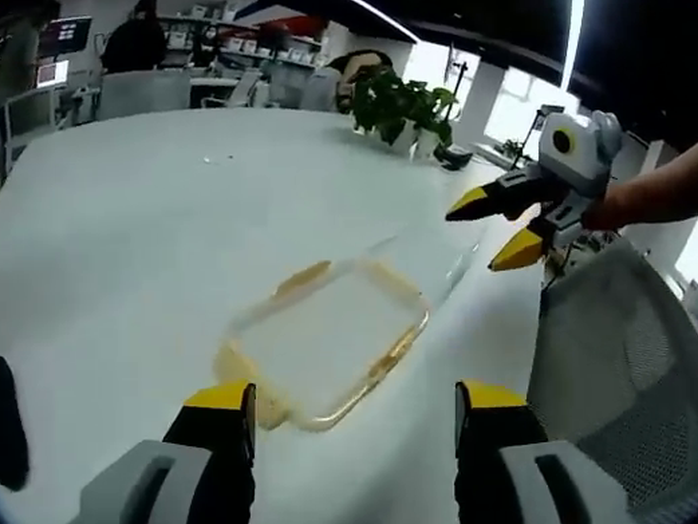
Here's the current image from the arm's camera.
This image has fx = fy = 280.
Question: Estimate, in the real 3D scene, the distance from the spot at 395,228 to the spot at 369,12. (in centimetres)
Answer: Looks like 572.5cm.

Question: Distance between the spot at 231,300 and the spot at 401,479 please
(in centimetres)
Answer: That's roughly 19.1cm.

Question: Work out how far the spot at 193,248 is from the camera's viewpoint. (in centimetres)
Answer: Estimated at 26.7cm.

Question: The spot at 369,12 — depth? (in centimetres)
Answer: The depth is 379.1cm.

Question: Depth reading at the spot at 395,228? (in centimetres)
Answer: I'd estimate 41.5cm.

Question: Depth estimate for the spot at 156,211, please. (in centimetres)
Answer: I'd say 30.0cm.

